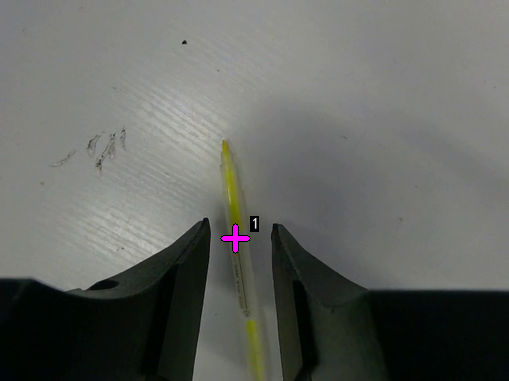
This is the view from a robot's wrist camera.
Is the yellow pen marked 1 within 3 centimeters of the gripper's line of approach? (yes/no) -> yes
